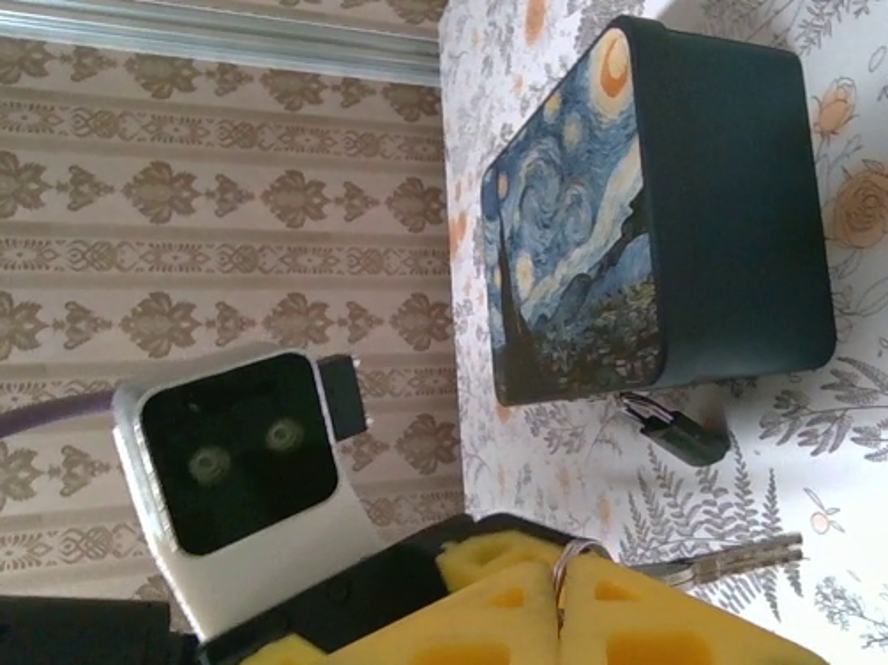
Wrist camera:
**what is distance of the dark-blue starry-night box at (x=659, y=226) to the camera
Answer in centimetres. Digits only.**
22.1

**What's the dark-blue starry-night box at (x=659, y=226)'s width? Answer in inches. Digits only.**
5.0

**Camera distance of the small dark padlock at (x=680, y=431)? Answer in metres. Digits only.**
0.295

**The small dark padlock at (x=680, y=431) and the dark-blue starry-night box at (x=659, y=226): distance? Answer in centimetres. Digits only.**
10.9

